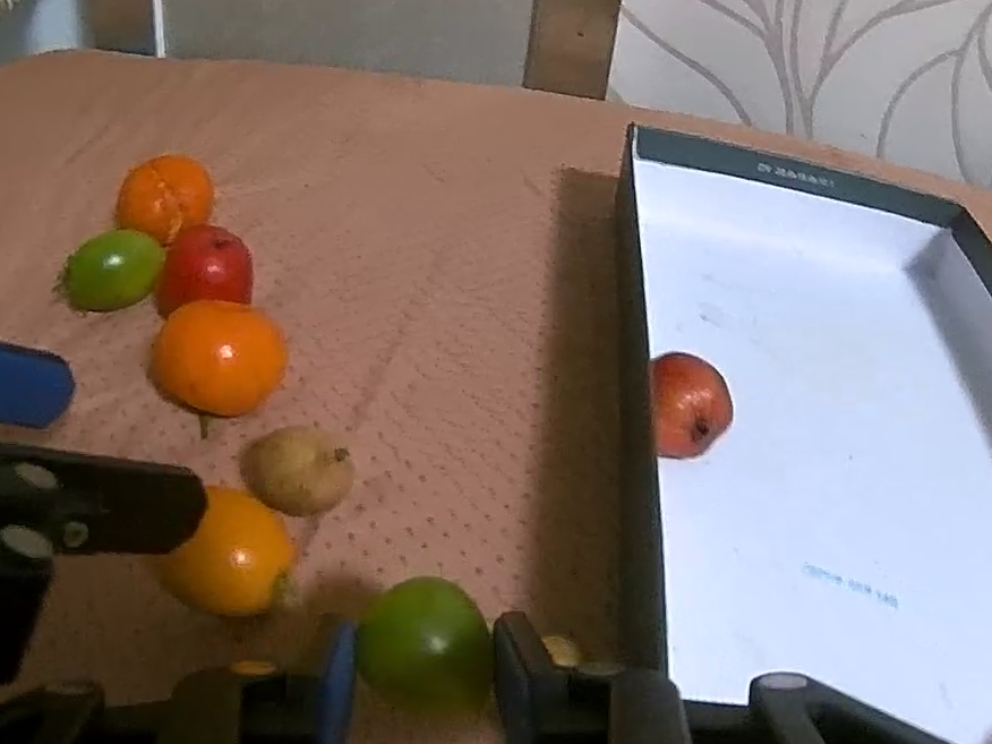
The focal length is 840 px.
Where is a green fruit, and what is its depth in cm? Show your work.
Position in the image: (420, 642)
Endpoints: (424, 578), (424, 710)
Apparent span = 710 - 578 = 132 px
Physical span ≈ 2.4 cm
Distance = focal length * physical span / apparent span = 840 * 2.4 / 132 = 15.3 cm
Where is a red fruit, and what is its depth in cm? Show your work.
Position in the image: (691, 402)
Endpoints: (691, 356), (691, 456)
Apparent span = 456 - 356 = 100 px
Physical span ≈ 3.0 cm
Distance = focal length * physical span / apparent span = 840 * 3.0 / 100 = 25.2 cm
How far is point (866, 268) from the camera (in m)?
0.36
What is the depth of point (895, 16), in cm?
50.2
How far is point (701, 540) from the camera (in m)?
0.23
